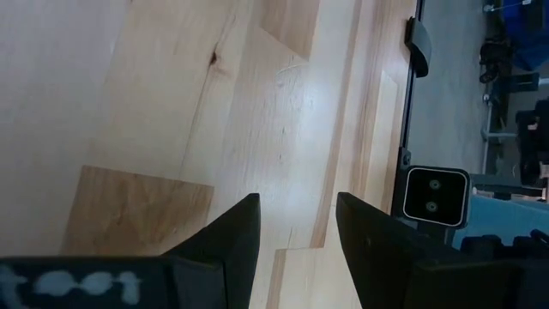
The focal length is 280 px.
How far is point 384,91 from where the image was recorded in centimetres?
22.6

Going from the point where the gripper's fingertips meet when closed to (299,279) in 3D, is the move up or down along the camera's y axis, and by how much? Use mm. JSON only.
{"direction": "down", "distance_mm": 50}

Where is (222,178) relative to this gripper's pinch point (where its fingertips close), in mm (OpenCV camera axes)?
(-33, -10, 7)

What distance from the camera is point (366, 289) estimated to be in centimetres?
8.1

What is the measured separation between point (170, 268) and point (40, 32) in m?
0.078

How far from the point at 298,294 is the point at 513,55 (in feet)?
13.655

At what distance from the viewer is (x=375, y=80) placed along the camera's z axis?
0.214 m

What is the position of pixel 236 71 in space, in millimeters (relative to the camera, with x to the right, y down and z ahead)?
(-17, -37, 119)

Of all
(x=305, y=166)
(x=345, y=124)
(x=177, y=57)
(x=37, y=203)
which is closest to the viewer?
(x=37, y=203)

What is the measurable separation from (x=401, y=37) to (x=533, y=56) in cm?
394.7

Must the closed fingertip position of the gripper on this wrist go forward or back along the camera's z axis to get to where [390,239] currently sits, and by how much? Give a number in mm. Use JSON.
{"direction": "back", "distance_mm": 42}

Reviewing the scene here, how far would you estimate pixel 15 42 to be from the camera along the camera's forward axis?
0.070 metres

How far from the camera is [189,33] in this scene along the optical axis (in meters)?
0.103

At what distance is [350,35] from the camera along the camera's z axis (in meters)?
0.186

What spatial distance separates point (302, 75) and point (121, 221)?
11.1cm

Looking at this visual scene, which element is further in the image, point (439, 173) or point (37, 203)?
point (439, 173)

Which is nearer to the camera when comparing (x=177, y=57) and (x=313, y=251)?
(x=177, y=57)

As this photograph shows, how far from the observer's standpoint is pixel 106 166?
85mm

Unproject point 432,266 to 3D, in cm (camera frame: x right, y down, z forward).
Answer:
(3.1, 2.2, 5.4)

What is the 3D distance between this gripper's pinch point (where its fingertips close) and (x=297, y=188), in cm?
4.2

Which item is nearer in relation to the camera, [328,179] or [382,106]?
[328,179]

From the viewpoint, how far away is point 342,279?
0.625 ft

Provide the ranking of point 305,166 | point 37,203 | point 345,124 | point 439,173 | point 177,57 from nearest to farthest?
point 37,203 < point 177,57 < point 305,166 < point 345,124 < point 439,173

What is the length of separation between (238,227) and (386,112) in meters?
0.194

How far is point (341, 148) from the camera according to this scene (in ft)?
0.600

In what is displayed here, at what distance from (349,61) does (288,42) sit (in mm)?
61

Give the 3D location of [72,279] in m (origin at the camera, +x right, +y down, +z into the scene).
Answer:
(-0.026, 0.015, 0.035)
